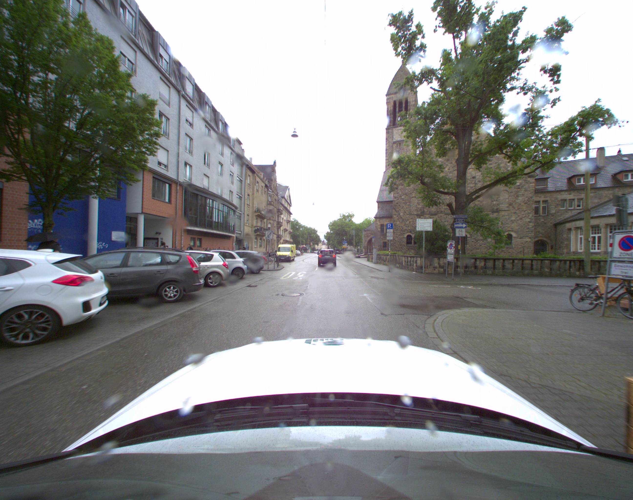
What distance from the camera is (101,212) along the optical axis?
15223mm

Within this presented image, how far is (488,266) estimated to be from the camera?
15383 millimetres

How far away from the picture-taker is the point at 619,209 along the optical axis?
593 centimetres

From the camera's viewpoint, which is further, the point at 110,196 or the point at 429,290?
the point at 110,196

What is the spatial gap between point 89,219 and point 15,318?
14.3 m

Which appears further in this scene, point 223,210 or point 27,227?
point 223,210

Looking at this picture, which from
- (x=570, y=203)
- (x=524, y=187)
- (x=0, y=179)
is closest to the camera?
(x=0, y=179)

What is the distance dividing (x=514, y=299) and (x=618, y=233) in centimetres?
298

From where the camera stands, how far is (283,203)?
3065 inches

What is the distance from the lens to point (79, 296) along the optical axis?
13.4 ft

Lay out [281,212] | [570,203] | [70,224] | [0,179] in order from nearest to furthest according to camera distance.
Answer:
[0,179]
[70,224]
[570,203]
[281,212]

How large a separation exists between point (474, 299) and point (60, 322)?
9932mm

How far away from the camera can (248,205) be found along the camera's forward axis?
42.1 m

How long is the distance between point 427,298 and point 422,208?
28609 millimetres

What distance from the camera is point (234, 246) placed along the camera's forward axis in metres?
36.0

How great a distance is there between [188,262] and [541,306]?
10620 millimetres

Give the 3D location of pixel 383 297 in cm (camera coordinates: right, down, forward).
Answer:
(199, 152, 752)

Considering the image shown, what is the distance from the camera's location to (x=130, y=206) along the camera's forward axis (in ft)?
58.4

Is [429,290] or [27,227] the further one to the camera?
[27,227]

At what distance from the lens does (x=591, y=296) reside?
644cm

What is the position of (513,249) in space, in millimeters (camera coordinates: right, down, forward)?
(23308, 66, 28656)

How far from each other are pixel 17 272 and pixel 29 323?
2.70 feet

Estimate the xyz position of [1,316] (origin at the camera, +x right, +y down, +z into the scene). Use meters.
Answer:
(-4.80, 1.00, 3.56)
